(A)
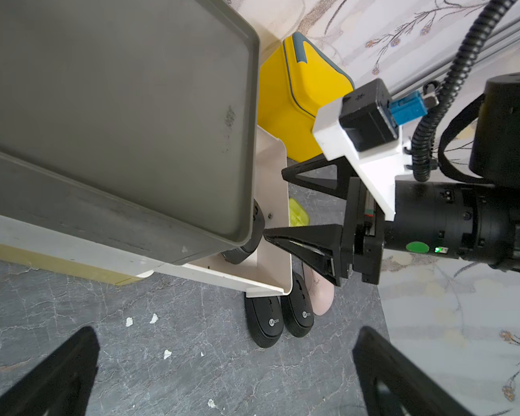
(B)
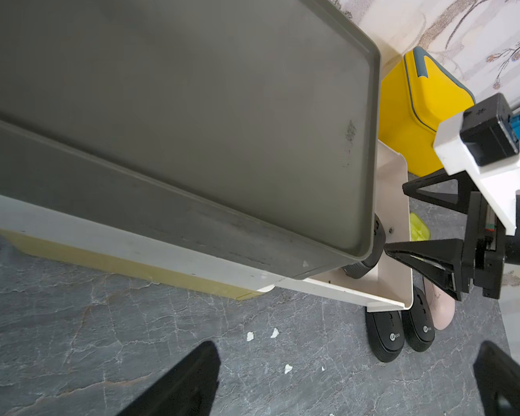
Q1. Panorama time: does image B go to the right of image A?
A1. no

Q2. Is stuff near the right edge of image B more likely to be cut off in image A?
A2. no

